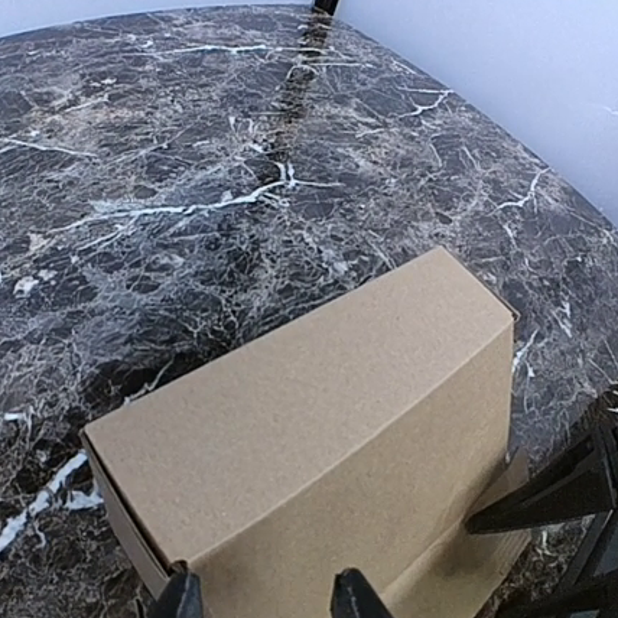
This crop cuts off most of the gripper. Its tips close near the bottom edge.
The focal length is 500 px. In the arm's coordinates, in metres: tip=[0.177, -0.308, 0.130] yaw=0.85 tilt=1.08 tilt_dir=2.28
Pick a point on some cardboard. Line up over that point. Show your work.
Cardboard: at (337, 444)
Spot straight below the gripper: (232, 610)
Gap right in the image ≈ 0.027 m
Gap up in the image ≈ 0.049 m
Image right, in the arm's axes = (cos(yaw), sin(yaw)) = (cos(0.85), sin(0.85)) = (0.660, 0.751)
Image up, in the arm's axes = (-sin(yaw), cos(yaw)) = (-0.751, 0.660)
Move = gap right * image right + gap up * image up = 0.027 * (0.660, 0.751) + 0.049 * (-0.751, 0.660) = (-0.019, 0.053) m
New position = tip + move = (0.177, -0.308) + (-0.019, 0.053) = (0.158, -0.255) m
Length of the move = sqrt((-0.019)^2 + 0.053^2) = 0.056 m
Already lined up (within 0.02 m)? 0.056 >= 0.02, so no
